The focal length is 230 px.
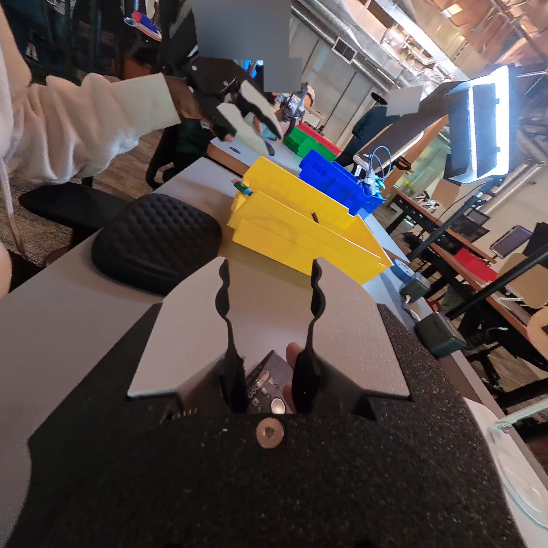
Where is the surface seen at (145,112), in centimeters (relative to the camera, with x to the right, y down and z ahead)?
(-18.2, -22.9, 32.6)

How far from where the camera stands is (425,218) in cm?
236.2

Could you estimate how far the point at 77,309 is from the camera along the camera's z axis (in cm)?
19.6

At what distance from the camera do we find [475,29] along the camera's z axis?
3549mm

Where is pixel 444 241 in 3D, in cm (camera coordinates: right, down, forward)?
(166.1, -31.9, 224.3)

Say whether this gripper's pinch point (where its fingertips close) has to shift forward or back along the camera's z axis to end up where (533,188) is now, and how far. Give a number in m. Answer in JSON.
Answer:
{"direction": "forward", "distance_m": 4.103}

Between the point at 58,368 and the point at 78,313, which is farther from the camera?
the point at 78,313

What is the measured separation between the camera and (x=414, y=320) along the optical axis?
0.55 metres

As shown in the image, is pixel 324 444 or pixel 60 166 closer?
pixel 324 444

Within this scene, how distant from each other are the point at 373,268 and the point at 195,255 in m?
0.31

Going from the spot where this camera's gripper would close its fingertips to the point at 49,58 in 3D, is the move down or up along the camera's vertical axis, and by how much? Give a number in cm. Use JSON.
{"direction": "up", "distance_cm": 158.2}

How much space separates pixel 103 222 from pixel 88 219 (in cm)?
1.7

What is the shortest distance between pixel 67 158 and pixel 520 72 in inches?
234.24

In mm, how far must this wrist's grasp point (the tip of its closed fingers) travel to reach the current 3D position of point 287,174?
420

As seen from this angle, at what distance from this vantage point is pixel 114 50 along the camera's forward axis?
2.00m

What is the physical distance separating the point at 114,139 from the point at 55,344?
290 mm

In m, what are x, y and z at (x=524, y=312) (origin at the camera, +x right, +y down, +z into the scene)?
(1.817, 0.279, 1.670)

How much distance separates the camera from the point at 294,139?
133.8 cm

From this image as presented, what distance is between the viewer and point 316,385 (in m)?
0.08

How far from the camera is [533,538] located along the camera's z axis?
0.879ft

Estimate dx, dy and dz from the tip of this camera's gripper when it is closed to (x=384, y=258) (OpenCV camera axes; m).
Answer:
(0.212, -0.021, 0.295)

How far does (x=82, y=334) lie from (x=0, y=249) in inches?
5.51

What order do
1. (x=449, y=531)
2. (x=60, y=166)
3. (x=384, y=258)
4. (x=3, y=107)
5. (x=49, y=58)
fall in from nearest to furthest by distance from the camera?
(x=449, y=531)
(x=3, y=107)
(x=60, y=166)
(x=384, y=258)
(x=49, y=58)

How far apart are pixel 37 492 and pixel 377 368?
81mm

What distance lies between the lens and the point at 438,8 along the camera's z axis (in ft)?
10.62

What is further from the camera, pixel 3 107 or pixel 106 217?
pixel 106 217

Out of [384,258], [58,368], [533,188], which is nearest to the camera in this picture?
[58,368]
